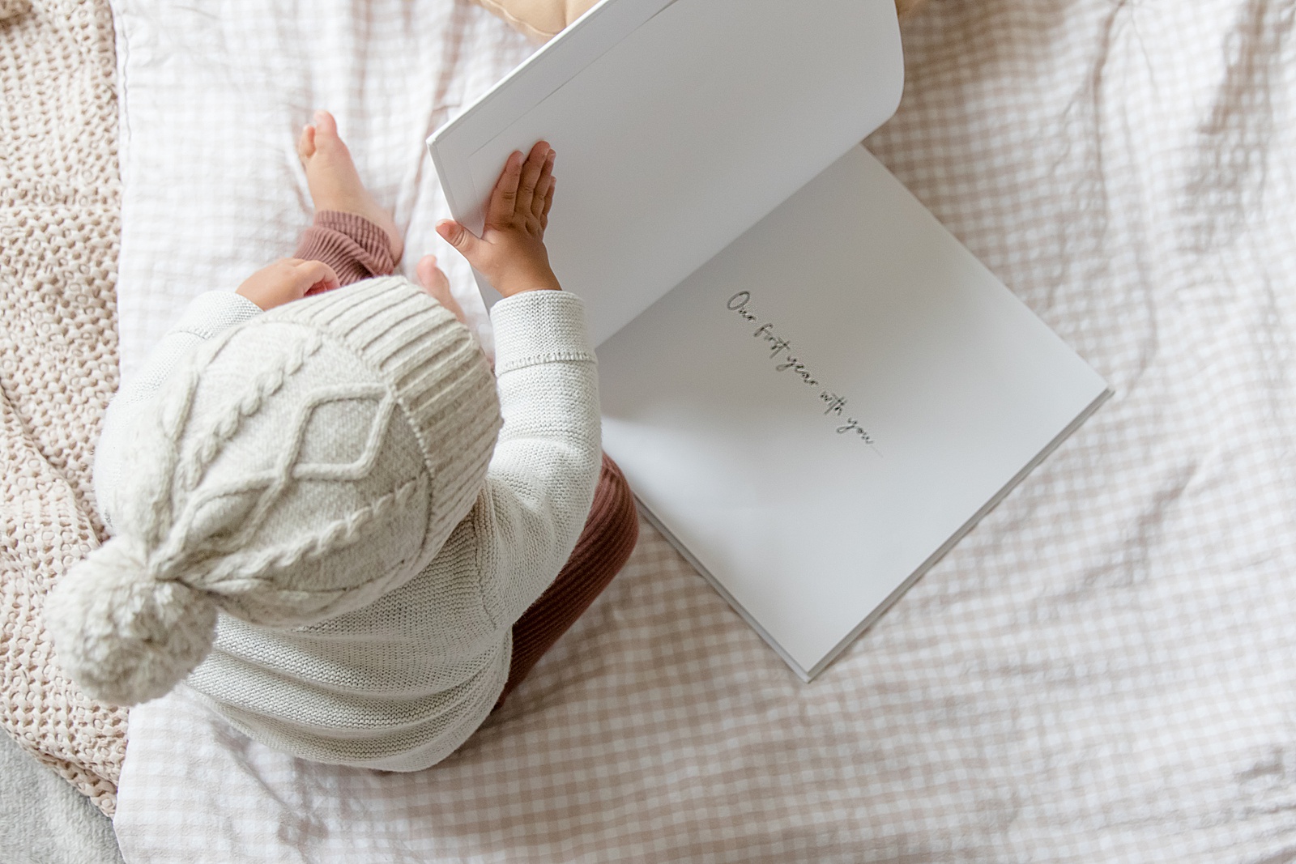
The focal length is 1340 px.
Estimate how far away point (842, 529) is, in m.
0.891
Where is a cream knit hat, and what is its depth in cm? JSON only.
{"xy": [283, 483], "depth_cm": 55.0}
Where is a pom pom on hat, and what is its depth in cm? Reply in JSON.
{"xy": [127, 626], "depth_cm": 53.2}
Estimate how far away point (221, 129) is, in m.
0.924
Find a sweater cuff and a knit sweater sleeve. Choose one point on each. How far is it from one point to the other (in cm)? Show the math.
Sweater cuff: at (539, 330), depth ≈ 75.1 cm
Knit sweater sleeve: at (537, 449), depth ≈ 72.1 cm
Gap in the image plane ≈ 6.6 cm
Depth gap = 75.1 - 72.1 = 3.0 cm
Total distance = √(gap in the image plane² + depth gap²) = √(6.6² + 3.0²) = 7.2 cm
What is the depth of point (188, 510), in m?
0.542
